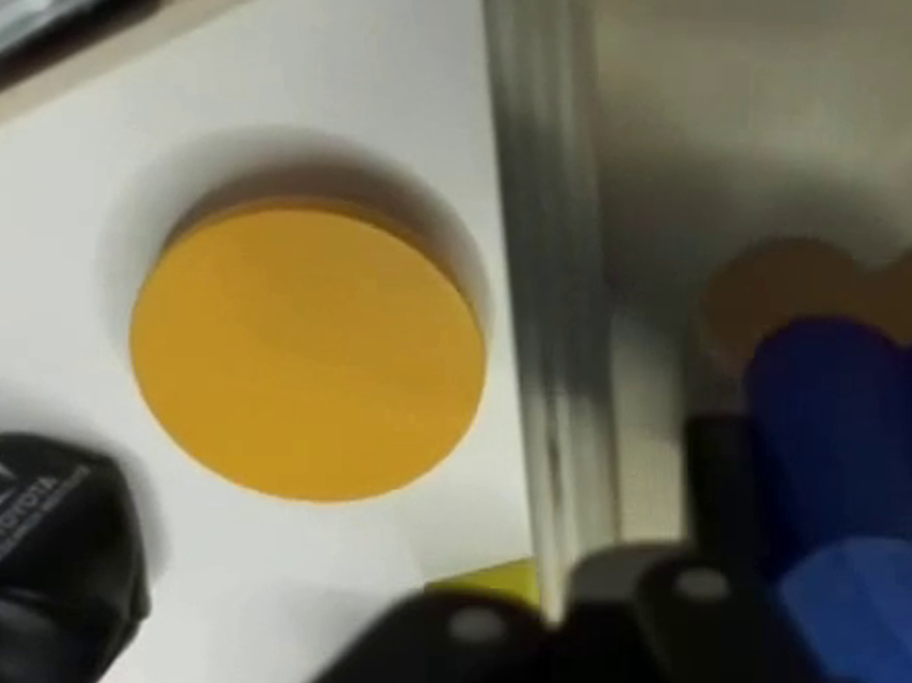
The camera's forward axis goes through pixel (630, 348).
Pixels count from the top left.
<question>Determine the 3D coordinates of the orange disc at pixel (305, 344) in the camera frame, defined as x right, y down, z forward, and express them in mm.</question>
<answer>(-66, -1, 302)</answer>
